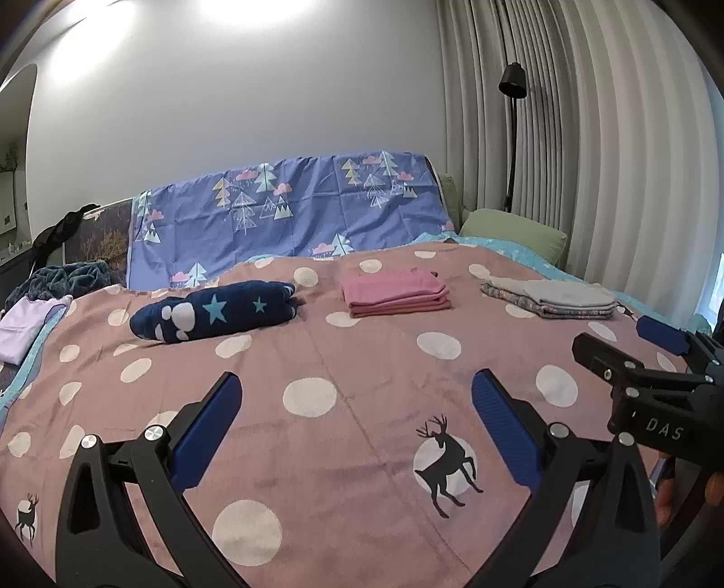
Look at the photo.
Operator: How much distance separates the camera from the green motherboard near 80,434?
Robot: I can't see the green motherboard here.
Operator: How long would a straight line from the spot at pixel 580,404 to the spot at pixel 438,125 be?
Robot: The real-world distance between the spot at pixel 580,404 and the spot at pixel 438,125 is approximately 1.705 m.
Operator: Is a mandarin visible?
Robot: Nope
Operator: Report the depth value at the spot at pixel 316,455.
Robot: The picture puts the spot at pixel 316,455 at a depth of 0.248 m.
Operator: I'd like the distance from the camera to the bed near 316,452.
Robot: Seen from the camera, the bed near 316,452 lies at a depth of 0.251 m.
